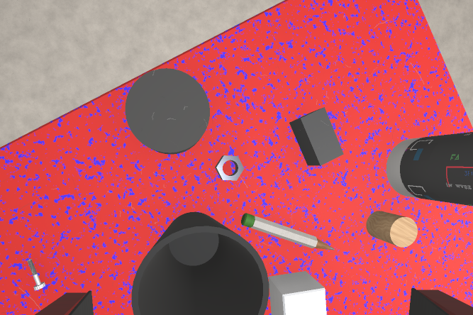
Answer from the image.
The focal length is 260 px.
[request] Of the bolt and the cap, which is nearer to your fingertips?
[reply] cap
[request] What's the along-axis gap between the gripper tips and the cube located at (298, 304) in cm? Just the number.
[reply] 10.1
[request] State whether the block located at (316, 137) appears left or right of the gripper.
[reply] right
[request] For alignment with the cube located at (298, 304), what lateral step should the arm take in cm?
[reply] 4.8 to the right
